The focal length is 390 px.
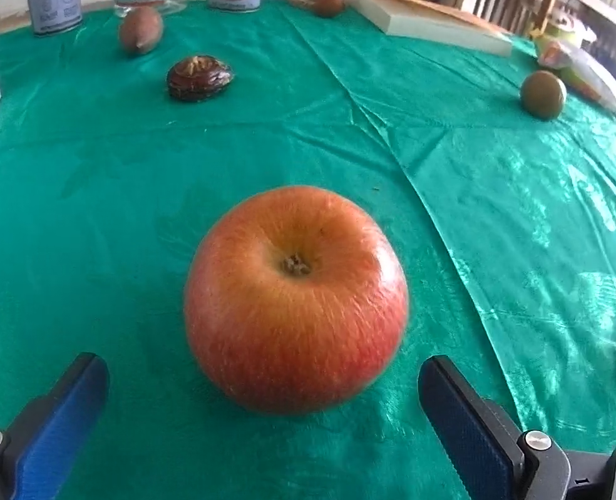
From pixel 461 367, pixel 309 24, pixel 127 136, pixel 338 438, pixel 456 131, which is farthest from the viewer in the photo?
pixel 309 24

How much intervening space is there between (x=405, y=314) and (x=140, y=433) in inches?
3.60

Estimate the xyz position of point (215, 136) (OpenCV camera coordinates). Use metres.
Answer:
(-0.052, -0.066, 0.212)

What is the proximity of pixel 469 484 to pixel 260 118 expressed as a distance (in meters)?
0.218

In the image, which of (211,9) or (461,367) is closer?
(461,367)

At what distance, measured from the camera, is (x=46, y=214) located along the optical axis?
0.514 feet

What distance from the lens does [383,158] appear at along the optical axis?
0.222 m

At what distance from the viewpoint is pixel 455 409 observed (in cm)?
9.0

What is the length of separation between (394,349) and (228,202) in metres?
0.111

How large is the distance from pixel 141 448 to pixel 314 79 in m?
0.268

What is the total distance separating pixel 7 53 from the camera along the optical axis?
0.276m

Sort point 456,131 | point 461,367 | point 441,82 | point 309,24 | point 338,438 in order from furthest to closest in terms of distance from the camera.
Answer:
point 309,24 > point 441,82 > point 456,131 > point 461,367 > point 338,438

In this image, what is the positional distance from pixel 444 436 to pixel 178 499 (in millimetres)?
82

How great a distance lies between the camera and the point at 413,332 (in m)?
0.150

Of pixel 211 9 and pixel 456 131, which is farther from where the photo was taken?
pixel 211 9

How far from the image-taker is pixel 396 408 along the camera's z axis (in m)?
0.128

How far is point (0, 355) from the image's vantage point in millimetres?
110

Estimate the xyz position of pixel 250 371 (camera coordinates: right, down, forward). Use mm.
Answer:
(-13, 29, 88)

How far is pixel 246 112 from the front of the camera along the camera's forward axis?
23.2 cm

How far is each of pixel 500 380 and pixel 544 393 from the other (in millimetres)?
26

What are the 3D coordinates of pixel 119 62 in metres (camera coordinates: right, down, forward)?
(-0.152, -0.158, 0.266)

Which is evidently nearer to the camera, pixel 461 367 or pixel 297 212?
pixel 297 212

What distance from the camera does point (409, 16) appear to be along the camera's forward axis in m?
0.384
